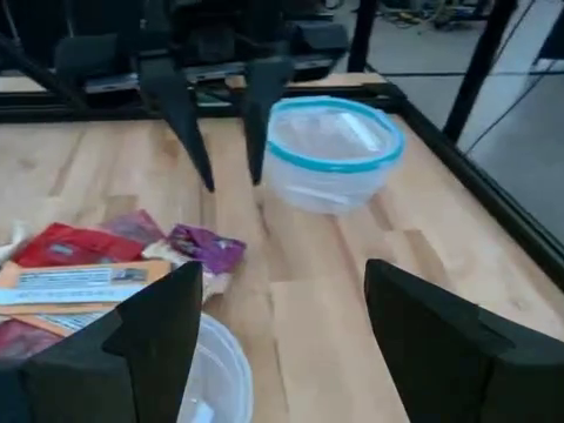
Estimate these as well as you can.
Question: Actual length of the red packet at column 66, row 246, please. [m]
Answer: Around 0.112 m

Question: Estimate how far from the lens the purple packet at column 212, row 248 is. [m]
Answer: Around 0.346 m

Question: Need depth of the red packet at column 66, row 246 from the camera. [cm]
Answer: Around 36.2 cm

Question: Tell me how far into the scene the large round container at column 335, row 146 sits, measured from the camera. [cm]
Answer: Around 41.4 cm

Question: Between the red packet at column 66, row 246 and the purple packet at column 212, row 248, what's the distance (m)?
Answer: Around 0.142 m

